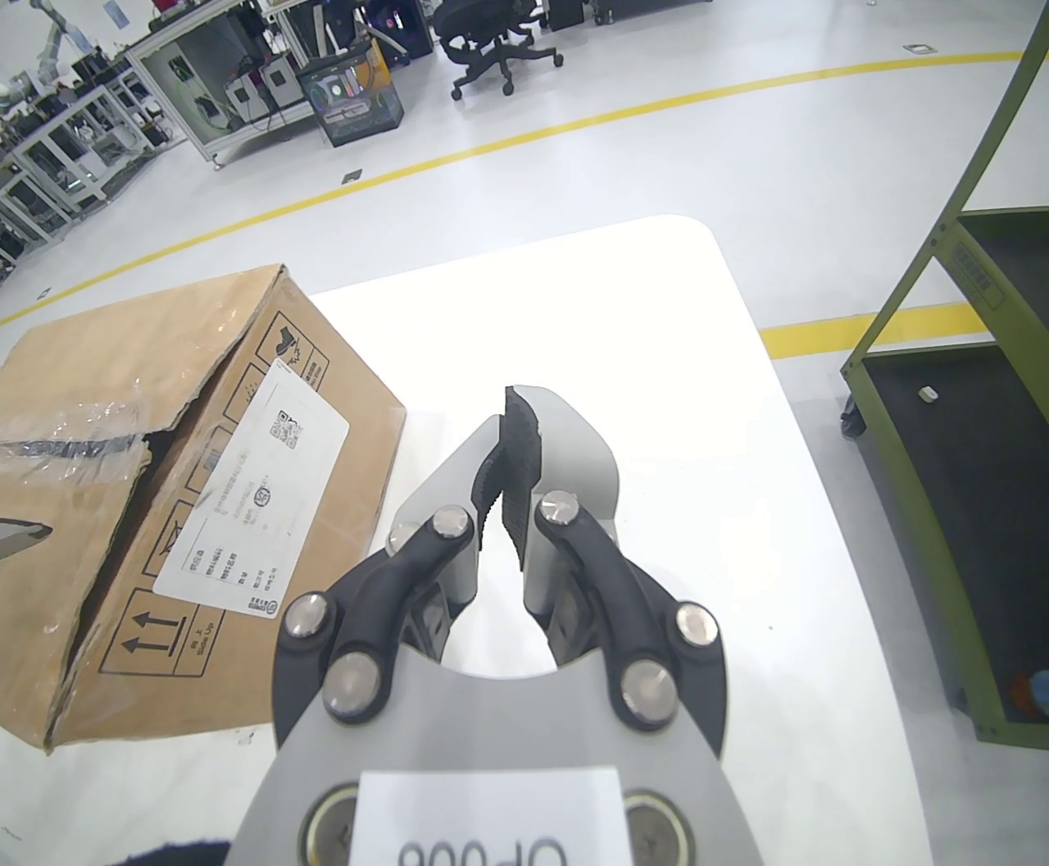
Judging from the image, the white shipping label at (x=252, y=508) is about 5.2 inches long.
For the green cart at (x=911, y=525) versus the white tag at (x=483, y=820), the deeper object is the green cart.
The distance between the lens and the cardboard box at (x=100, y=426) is 7.6 inches.
